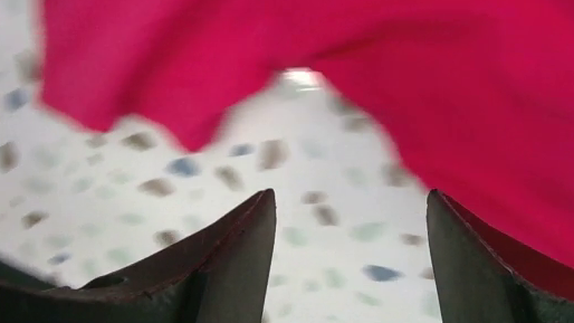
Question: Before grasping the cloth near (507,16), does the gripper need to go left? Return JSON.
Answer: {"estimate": false}

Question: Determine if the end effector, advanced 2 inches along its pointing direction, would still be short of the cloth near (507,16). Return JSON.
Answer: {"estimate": true}

